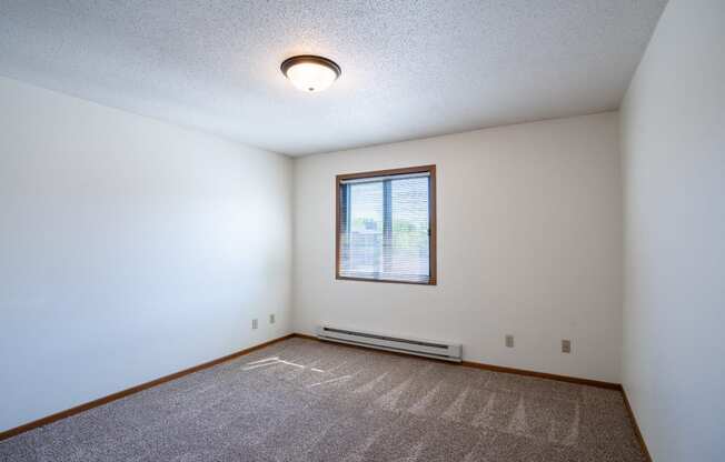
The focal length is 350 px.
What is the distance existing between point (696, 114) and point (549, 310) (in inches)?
94.0

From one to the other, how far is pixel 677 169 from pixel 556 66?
3.70 feet

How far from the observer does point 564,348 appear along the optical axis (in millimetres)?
3357

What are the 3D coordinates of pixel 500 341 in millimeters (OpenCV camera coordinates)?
(1426, 1139, 3627)

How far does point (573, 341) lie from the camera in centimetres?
332

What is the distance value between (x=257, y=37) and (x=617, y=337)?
12.3 feet

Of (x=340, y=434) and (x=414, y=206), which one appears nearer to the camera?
(x=340, y=434)

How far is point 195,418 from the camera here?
2709 mm

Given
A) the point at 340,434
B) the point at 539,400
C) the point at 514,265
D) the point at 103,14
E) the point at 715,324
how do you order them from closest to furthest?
the point at 715,324
the point at 103,14
the point at 340,434
the point at 539,400
the point at 514,265

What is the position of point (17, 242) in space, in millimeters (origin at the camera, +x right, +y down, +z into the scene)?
(-2502, 85, 2553)

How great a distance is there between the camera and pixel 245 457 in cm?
222

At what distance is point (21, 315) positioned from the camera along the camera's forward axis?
2.56 metres

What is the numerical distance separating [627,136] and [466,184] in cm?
145

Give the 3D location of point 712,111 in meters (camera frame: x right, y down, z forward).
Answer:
(1.27, -0.44, 1.28)

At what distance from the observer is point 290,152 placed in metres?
4.82

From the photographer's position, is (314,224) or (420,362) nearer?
(420,362)

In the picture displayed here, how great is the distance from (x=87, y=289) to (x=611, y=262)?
4527mm

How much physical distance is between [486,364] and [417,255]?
1368 millimetres

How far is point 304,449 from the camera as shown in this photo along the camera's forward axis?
7.53 ft

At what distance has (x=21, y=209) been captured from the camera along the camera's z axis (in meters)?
2.58

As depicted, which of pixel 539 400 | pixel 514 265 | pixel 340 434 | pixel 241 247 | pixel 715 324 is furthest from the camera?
pixel 241 247

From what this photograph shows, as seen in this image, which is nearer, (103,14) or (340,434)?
(103,14)

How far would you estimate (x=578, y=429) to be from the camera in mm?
2494
